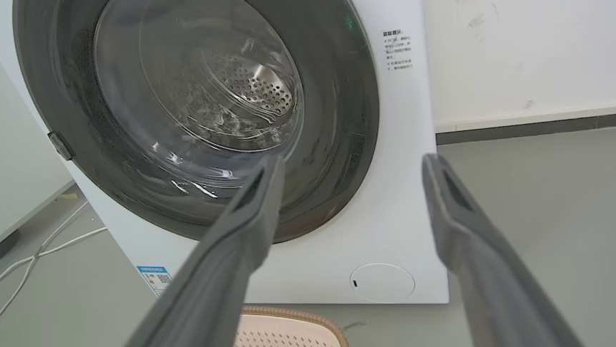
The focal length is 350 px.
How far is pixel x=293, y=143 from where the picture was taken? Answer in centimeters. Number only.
49.5
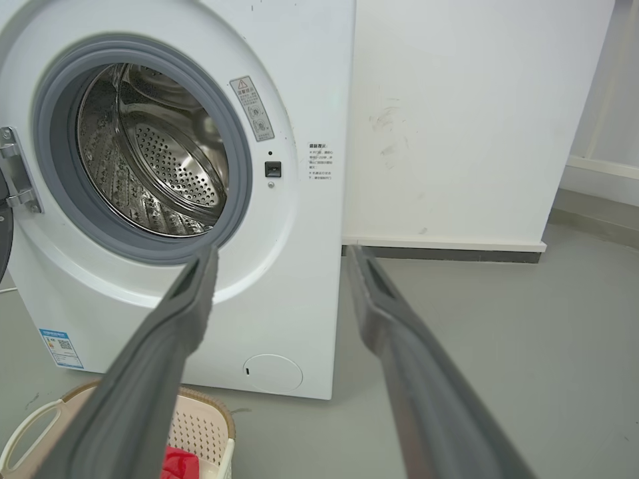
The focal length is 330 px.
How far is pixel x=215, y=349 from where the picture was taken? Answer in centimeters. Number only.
59.4
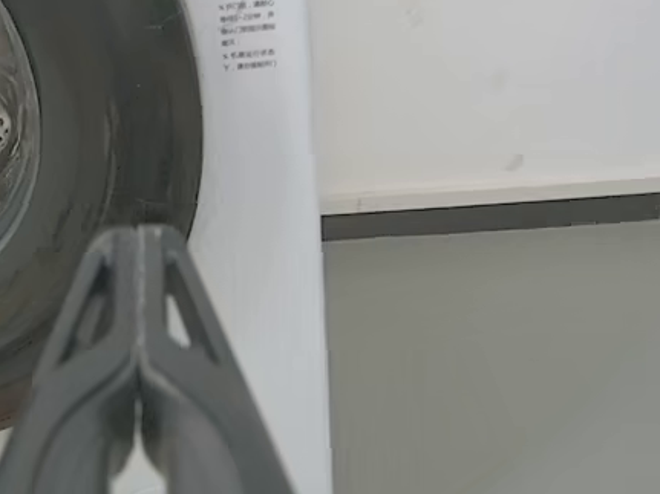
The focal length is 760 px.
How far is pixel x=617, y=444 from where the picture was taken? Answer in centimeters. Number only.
83.5
